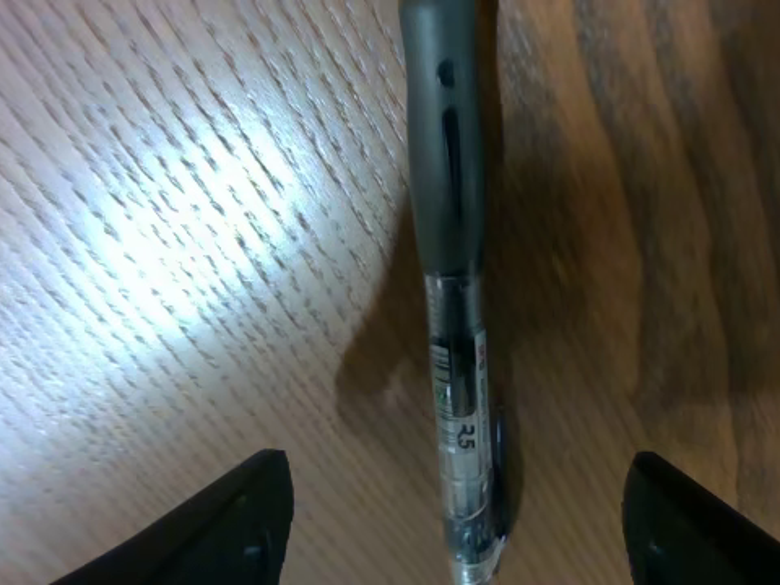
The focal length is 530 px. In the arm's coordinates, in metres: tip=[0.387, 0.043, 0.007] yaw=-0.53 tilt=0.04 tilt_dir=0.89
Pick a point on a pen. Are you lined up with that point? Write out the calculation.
Pen: pixel (428, 59)
Spot straight below the gripper: (447, 447)
Gap right in the picture ≈ -0.003 m
Gap up in the picture ≈ 0.069 m
Picture right, in the arm's axes = (cos(yaw), sin(yaw)) = (cos(-0.53), sin(-0.53)) = (0.863, -0.506)
Picture up, in the arm's axes = (-sin(yaw), cos(yaw)) = (0.506, 0.863)
Move = gap right × picture right + gap up × picture up = -0.003 × (0.863, -0.506) + 0.069 × (0.506, 0.863) = (0.032, 0.061) m
New position = tip + move = (0.387, 0.043) + (0.032, 0.061) = (0.419, 0.104) m
Distance to move = √(0.032² + 0.061²) = 0.069 m
Lined up (within 0.02 m)? 0.069 ≥ 0.02, so no
